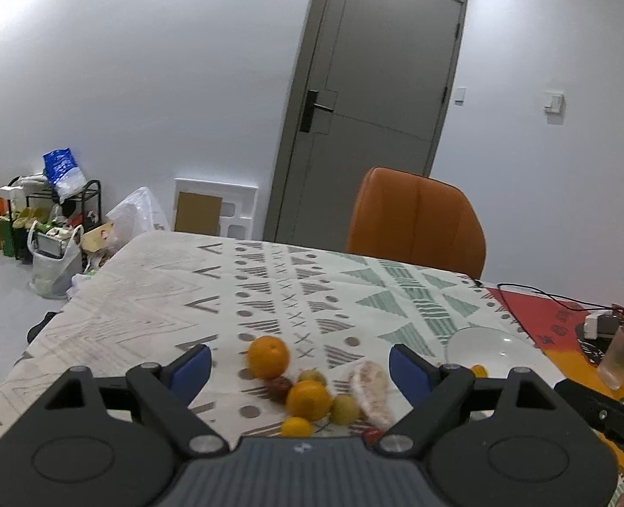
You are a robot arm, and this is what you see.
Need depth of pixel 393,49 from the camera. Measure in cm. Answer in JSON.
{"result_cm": 147.4}
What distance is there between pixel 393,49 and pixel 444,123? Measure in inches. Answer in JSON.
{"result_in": 20.1}
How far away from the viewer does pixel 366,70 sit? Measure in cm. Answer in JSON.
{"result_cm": 151.3}
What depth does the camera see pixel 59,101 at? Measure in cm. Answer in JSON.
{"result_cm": 126.7}
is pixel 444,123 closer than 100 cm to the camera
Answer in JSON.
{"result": false}
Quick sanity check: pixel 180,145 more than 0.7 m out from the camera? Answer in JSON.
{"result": true}
